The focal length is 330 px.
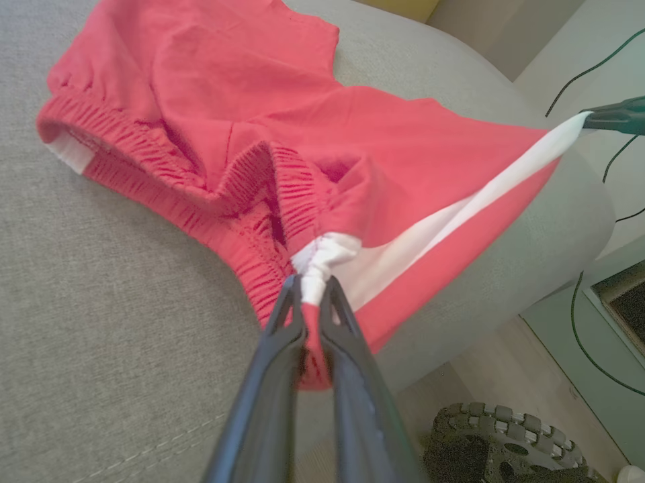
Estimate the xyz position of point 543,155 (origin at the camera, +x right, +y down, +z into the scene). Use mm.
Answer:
(115, -45, 175)

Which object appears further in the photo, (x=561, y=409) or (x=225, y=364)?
(x=561, y=409)

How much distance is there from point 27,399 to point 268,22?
322mm

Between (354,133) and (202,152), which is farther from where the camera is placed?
(354,133)

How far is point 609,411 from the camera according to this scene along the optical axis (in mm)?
717

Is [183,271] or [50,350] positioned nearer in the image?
[50,350]

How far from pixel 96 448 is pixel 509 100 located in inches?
24.38

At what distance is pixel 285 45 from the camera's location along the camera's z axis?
284 mm

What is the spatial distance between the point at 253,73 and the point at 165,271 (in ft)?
0.508

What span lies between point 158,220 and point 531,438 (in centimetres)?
48.7

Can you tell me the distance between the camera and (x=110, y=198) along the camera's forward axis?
0.161 meters

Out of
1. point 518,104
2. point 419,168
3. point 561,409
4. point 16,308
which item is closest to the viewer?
point 16,308

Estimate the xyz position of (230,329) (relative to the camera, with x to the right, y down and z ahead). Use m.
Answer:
(-0.047, 0.045, 0.164)

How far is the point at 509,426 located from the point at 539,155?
39.1 cm

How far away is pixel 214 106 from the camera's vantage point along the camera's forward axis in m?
0.199

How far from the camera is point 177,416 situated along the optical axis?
141 millimetres

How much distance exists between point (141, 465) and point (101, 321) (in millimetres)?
64

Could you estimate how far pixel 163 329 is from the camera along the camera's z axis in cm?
14.9

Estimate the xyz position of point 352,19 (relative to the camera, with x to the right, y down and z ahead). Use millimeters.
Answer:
(37, -278, 420)

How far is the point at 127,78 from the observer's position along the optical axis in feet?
0.519

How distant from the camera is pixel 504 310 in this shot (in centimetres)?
30.6

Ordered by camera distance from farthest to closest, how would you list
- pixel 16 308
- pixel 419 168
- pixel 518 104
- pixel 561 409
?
pixel 561 409, pixel 518 104, pixel 419 168, pixel 16 308

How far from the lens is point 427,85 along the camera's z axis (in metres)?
0.394
